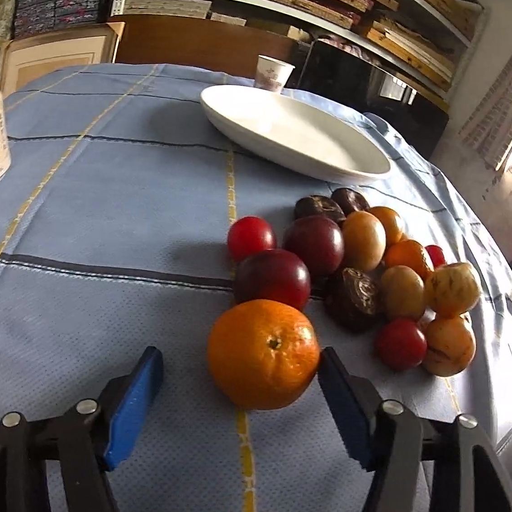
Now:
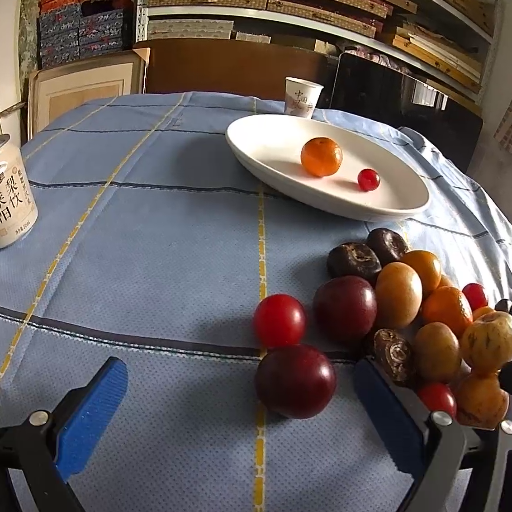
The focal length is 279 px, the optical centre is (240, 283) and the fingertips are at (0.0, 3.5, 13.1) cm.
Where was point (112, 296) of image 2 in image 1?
[85, 231]
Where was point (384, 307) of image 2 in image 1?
[350, 249]
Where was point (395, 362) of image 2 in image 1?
[364, 295]
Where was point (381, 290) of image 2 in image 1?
[347, 232]
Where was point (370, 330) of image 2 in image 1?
[338, 267]
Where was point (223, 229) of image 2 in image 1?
[194, 178]
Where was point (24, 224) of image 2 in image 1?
out of view
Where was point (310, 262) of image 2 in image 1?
[278, 210]
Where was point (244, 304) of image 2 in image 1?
[215, 241]
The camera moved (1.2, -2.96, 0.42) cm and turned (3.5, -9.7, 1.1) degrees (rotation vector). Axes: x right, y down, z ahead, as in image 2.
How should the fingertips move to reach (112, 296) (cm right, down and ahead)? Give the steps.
Same point in image 1: (85, 231)
Lens distortion: too large to triangulate
Depth ≈ 16.9 cm
Right of the camera ≈ -8.3 cm
Down from the camera ≈ 0.8 cm
Offset = (right, down, depth) - fingertips = (-8.3, 0.8, 16.9) - (0.0, 3.5, 13.1) = (-8.3, -2.7, 3.8) cm
Between the fingers? no
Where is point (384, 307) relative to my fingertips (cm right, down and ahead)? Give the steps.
Same point in image 1: (350, 249)
Lens distortion: too large to triangulate
Depth ≈ 15.9 cm
Right of the camera ≈ 9.1 cm
Down from the camera ≈ 1.6 cm
Offset = (right, down, depth) - fingertips = (9.1, 1.6, 15.9) - (0.0, 3.5, 13.1) = (9.1, -1.9, 2.8) cm
Between the fingers? no
